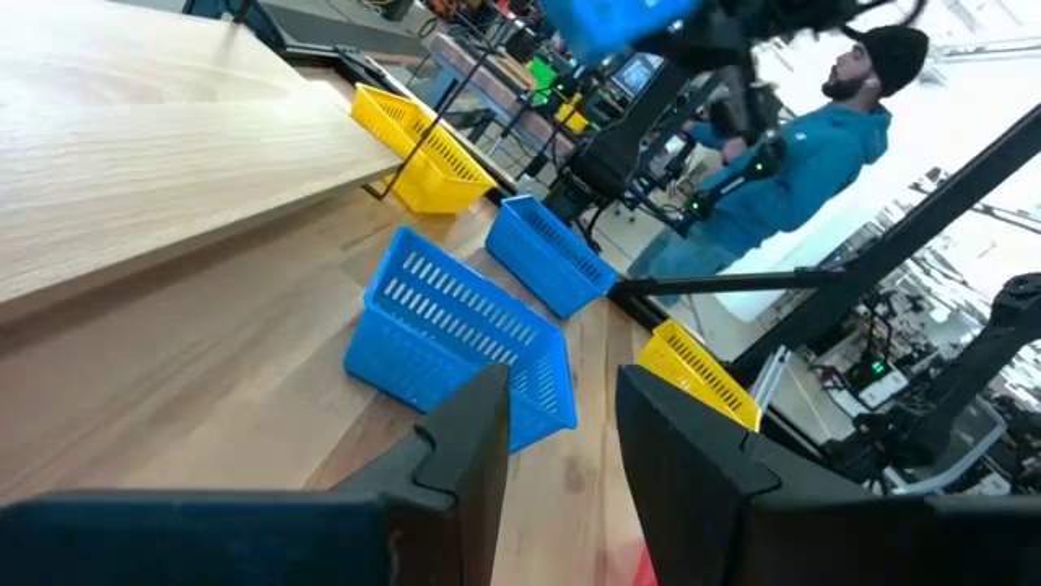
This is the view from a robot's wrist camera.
Q1. 200 mm: is the blue basket seen at (532, 243) wider than that? Reply YES or NO.
A1. NO

Q2. What's the camera depth reading for the blue basket seen at (532, 243)?
A2. 574 mm

